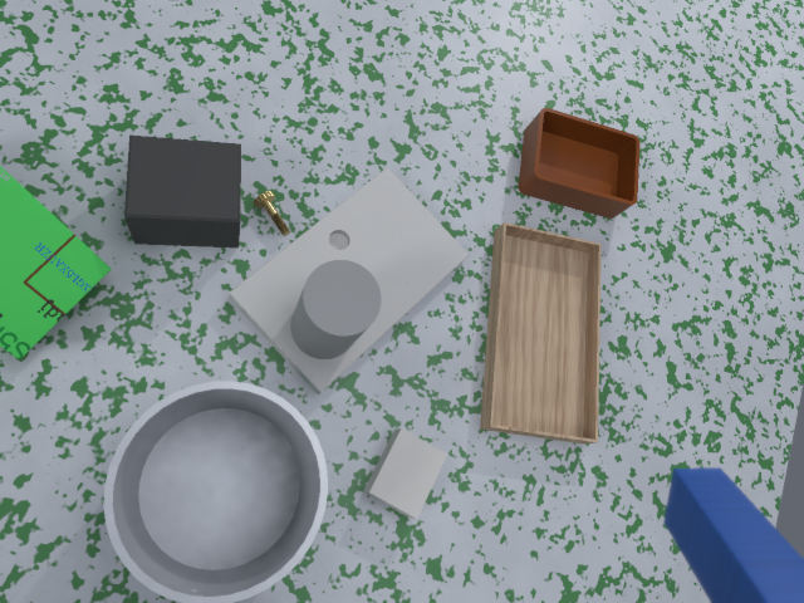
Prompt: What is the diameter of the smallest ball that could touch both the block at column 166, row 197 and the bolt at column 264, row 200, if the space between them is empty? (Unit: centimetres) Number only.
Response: 0.7

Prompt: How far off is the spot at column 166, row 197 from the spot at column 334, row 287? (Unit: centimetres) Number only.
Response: 9.5

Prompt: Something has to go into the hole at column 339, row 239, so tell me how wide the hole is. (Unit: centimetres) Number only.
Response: 1.2

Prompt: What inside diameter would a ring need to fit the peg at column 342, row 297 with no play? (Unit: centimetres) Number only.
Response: 3.5

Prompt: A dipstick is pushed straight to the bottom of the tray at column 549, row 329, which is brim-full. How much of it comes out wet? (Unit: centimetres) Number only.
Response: 1.3

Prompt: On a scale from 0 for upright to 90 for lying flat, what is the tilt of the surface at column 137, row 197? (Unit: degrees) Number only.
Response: 90

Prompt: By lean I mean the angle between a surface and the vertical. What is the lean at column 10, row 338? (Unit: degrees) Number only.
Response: 51

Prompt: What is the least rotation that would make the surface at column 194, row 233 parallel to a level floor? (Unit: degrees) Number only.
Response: 90

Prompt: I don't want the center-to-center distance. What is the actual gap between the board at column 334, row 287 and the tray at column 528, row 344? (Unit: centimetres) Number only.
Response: 1.8

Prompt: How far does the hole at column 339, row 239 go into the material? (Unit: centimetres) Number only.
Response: 0.5

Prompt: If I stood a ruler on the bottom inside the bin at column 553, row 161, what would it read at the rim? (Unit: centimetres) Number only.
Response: 2.0

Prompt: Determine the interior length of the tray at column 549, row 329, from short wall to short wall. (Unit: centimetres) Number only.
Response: 11.7

